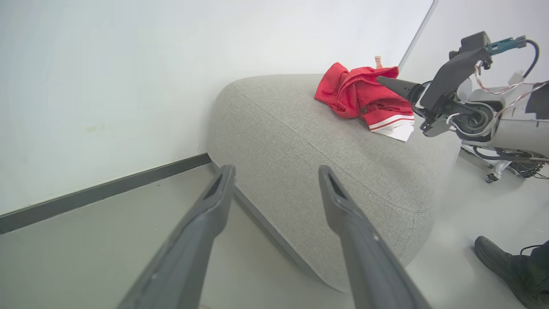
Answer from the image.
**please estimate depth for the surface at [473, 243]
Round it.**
roughly 0.76 m

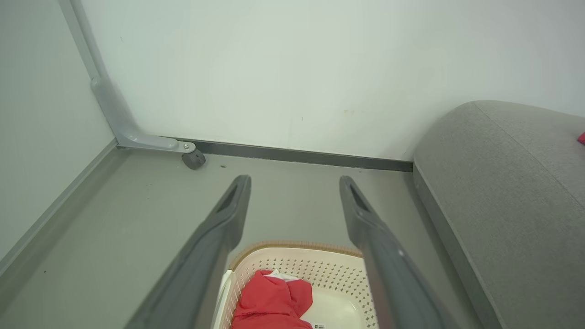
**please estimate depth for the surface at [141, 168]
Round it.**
roughly 0.63 m

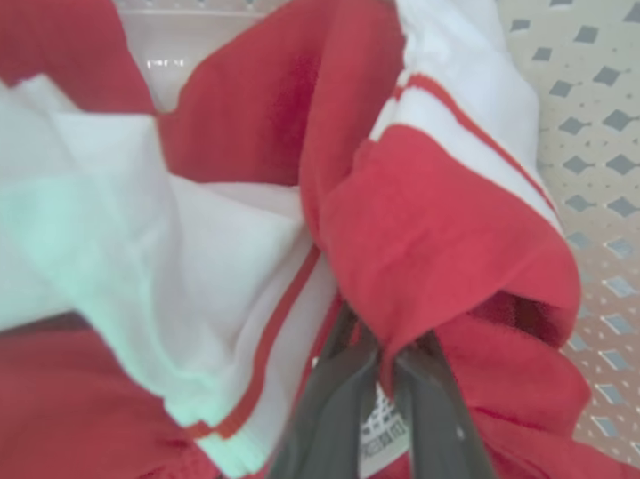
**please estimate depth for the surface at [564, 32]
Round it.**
roughly 0.11 m

